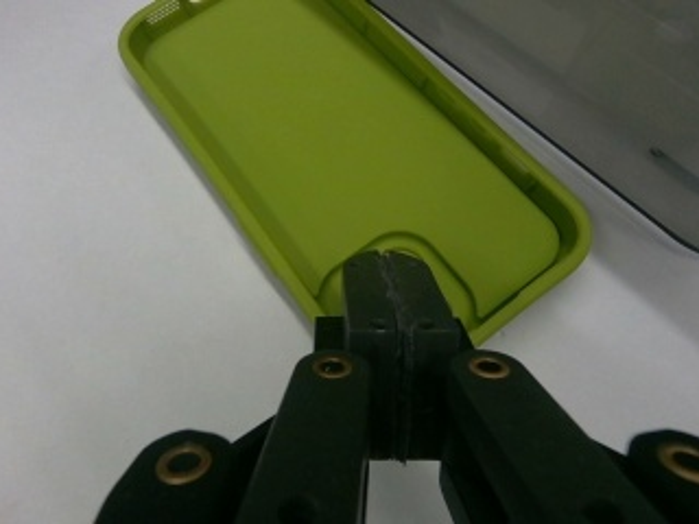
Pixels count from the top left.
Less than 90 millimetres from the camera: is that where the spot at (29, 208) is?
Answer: No
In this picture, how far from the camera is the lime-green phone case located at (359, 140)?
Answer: 150 millimetres
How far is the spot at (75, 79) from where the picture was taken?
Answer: 165 millimetres
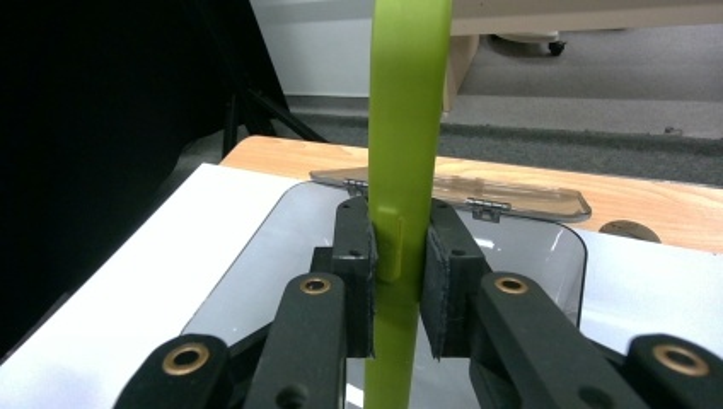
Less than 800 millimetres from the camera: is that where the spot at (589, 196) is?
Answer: Yes
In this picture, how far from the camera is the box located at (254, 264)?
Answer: 302 millimetres
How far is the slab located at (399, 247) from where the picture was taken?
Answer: 88 millimetres
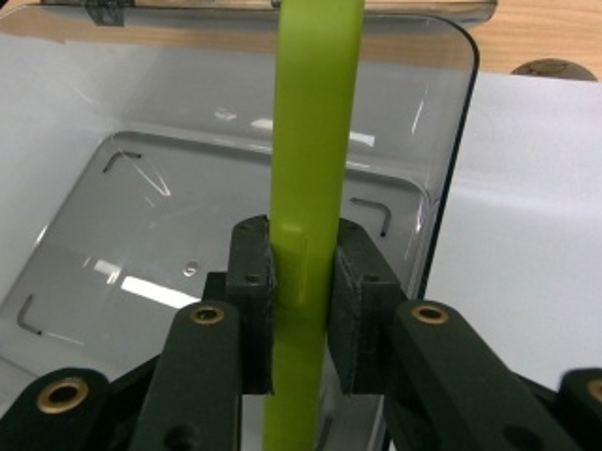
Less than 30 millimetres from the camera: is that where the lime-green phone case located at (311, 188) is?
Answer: No
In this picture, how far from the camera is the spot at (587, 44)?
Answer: 276 millimetres
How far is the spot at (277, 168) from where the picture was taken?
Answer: 70 millimetres
